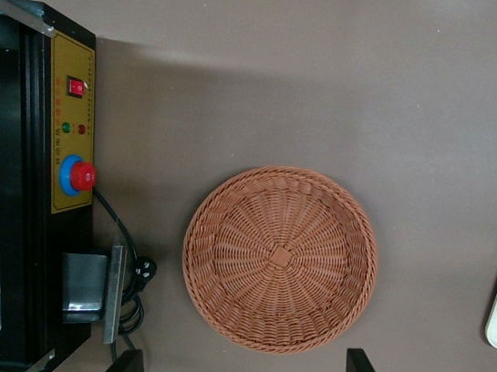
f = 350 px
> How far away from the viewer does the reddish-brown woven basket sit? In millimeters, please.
557 millimetres.
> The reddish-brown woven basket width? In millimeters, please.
286 millimetres.
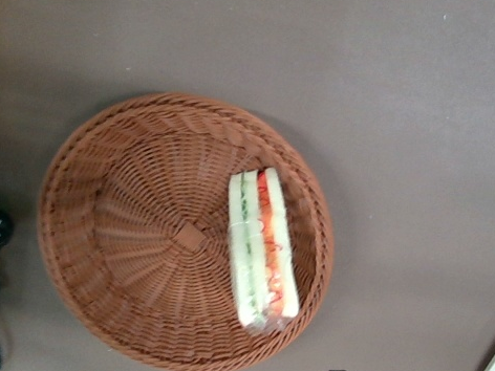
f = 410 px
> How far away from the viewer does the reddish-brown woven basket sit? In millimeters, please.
419 millimetres.
